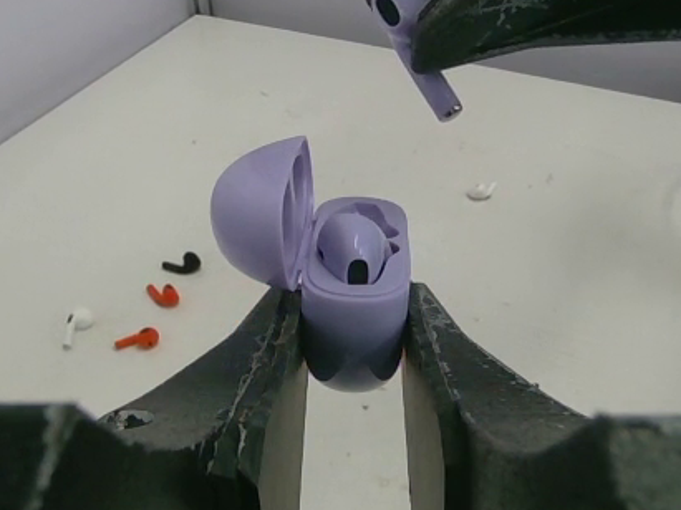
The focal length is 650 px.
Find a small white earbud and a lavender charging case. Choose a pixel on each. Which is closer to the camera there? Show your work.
Small white earbud: at (80, 320), depth ≈ 47.6 cm
Lavender charging case: at (342, 254), depth ≈ 12.1 cm
Compare the depths: 12.1 < 47.6
Closer to the camera: lavender charging case
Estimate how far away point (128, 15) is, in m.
0.83
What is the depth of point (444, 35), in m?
0.13
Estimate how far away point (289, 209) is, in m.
0.12
